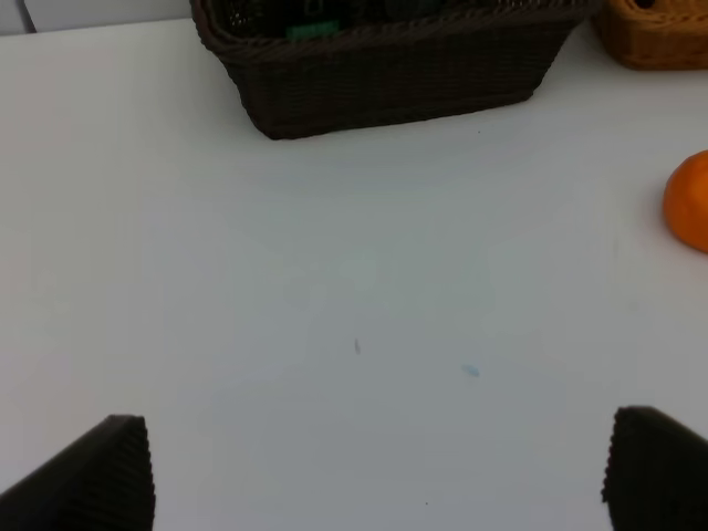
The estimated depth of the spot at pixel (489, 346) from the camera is 0.430 m.
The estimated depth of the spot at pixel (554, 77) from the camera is 0.583 m.
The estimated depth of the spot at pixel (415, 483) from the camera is 0.379 m.
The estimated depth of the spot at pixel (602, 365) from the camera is 0.424 m.
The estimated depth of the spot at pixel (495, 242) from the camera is 0.479 m.
